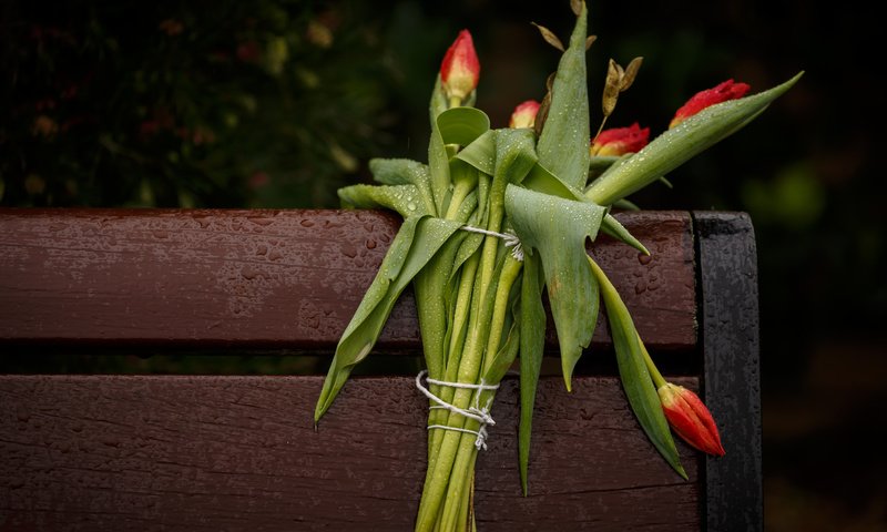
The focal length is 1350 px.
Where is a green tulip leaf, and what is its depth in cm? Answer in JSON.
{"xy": [529, 357], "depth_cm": 83.4}
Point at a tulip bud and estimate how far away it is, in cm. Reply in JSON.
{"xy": [690, 418], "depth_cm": 83.9}
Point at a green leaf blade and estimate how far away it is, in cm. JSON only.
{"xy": [636, 372], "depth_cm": 85.0}
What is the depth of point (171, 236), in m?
0.888
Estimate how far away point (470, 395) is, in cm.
84.1
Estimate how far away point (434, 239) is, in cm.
84.4
